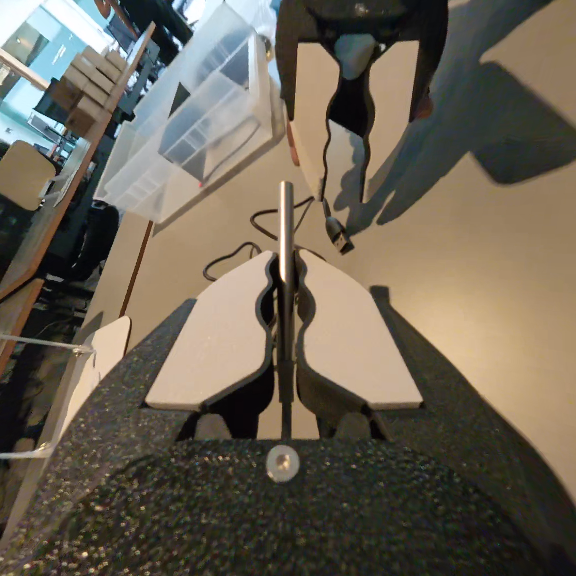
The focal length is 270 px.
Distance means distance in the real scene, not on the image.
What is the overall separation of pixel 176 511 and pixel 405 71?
0.215 m

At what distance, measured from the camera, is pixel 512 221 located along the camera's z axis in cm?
16.3

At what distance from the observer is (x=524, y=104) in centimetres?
18.1

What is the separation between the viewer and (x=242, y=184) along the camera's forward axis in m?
0.365

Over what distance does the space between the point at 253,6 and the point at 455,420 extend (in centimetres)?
94.5

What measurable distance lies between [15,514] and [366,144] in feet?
2.219

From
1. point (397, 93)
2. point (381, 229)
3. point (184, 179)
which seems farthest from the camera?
point (184, 179)

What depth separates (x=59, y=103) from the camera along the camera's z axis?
2039 mm

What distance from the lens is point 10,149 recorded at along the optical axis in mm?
1417

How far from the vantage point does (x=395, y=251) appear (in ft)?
0.656

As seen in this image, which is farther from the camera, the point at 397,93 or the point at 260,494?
the point at 397,93

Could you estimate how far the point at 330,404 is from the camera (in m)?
0.069

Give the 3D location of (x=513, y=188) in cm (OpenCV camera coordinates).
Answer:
(14.0, -6.2, 16.8)

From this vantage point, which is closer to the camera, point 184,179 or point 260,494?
point 260,494

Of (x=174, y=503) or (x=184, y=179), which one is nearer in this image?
(x=174, y=503)

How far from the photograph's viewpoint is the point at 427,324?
0.563ft

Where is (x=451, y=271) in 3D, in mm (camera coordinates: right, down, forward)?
(103, -11, 173)

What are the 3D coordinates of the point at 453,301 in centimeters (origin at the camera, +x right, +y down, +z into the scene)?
(10.0, 0.8, 16.7)

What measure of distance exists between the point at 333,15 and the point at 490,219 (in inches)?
5.90

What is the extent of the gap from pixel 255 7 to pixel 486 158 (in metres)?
0.766

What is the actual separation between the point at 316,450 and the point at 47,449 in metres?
0.508

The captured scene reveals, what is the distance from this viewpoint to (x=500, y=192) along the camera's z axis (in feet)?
0.564

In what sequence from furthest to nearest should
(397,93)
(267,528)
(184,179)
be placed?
(184,179) → (397,93) → (267,528)
